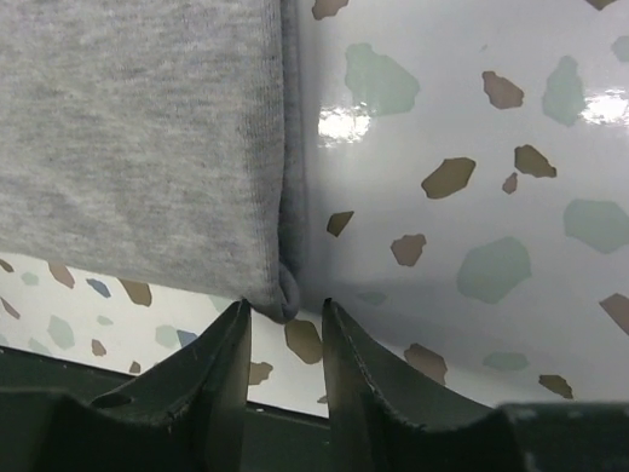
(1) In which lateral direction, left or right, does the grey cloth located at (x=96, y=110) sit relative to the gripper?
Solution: The answer is left.
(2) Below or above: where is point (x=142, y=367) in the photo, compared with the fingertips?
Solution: In the photo, point (x=142, y=367) is below the fingertips.
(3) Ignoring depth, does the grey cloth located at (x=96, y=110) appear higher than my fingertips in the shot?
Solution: Yes.
